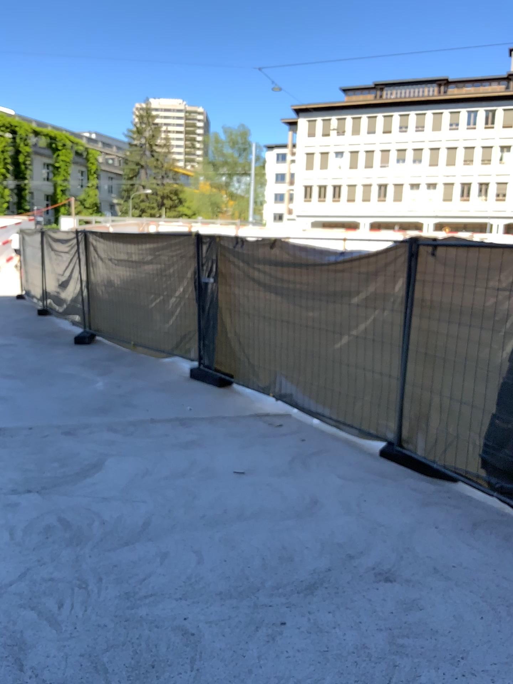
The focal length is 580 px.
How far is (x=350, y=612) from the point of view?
2.63 m

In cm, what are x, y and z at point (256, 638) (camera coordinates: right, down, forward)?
(0, 125, 241)

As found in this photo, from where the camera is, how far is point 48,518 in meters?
3.49

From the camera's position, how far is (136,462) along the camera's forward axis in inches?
180

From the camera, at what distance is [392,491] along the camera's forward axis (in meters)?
4.16

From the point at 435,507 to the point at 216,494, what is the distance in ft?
4.89

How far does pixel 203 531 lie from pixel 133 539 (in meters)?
0.40

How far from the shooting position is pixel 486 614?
2.66 m

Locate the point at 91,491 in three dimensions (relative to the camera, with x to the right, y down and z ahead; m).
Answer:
(-1.14, 1.03, 3.93)

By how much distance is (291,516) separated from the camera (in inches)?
144

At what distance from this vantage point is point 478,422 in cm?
445

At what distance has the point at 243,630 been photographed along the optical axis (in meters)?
2.46

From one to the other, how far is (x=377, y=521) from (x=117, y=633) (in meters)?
1.81

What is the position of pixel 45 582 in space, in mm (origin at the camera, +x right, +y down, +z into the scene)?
(-1022, 1168, 2773)

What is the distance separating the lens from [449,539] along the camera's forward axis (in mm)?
3414
